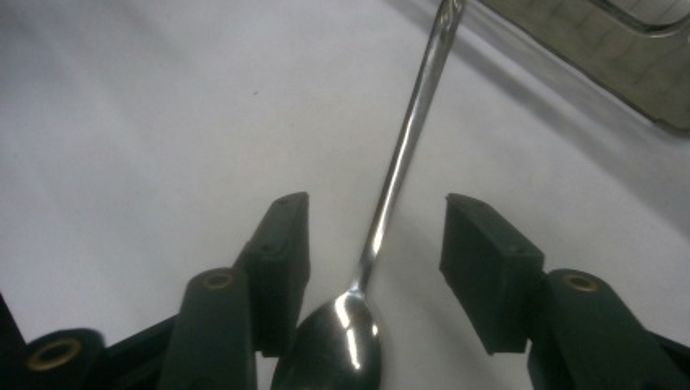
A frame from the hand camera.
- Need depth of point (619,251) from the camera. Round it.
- Approximately 5 inches
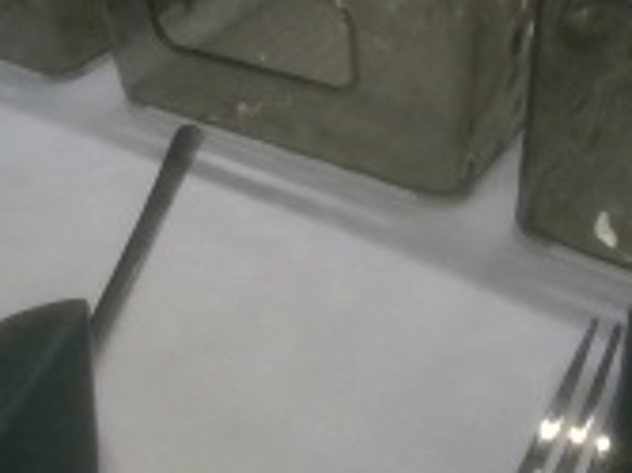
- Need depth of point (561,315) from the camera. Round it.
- Approximately 9 inches
